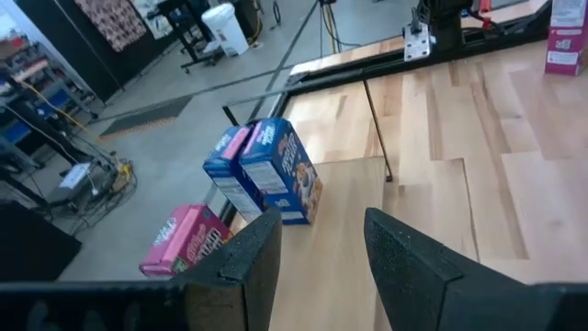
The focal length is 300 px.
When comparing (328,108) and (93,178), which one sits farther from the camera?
(93,178)

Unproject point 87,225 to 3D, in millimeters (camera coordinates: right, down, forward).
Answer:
(-1770, 485, 2497)

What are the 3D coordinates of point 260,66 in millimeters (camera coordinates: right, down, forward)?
(-438, -1232, 3602)

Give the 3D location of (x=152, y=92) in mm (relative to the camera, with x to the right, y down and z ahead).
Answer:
(-2227, -1170, 4559)

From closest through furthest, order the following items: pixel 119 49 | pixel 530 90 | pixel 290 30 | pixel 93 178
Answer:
pixel 530 90
pixel 93 178
pixel 290 30
pixel 119 49

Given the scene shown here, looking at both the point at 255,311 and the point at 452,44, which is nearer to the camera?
the point at 255,311

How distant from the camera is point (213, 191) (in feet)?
6.996

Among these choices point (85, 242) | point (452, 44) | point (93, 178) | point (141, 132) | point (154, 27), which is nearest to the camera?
point (452, 44)

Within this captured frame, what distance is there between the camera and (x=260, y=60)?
375.6 centimetres

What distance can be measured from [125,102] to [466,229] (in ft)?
17.855

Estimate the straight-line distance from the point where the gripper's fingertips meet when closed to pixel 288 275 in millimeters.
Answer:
256

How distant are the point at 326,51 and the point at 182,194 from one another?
2.095 meters

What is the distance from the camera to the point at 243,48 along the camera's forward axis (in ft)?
13.883

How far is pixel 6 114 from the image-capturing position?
8.401ft

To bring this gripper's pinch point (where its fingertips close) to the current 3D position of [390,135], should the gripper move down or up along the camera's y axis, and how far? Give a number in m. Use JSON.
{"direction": "up", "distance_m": 0.075}

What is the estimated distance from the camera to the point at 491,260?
12.26 inches

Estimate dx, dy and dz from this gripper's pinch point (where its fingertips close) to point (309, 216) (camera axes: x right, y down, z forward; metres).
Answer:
(0.006, 0.041, 0.266)

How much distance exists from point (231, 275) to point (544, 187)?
0.415 metres

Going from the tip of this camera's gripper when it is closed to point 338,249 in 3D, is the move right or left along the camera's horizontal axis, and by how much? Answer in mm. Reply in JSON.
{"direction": "right", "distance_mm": 38}

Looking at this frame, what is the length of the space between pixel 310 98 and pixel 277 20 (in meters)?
4.511

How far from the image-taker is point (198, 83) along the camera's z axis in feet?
13.121

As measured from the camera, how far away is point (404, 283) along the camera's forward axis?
7.5 cm

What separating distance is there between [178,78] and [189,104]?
3.931 feet

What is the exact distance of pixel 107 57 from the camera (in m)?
4.964

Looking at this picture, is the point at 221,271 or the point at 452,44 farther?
the point at 452,44

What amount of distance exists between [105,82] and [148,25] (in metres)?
1.450

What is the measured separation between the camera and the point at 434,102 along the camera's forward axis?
1.730 ft
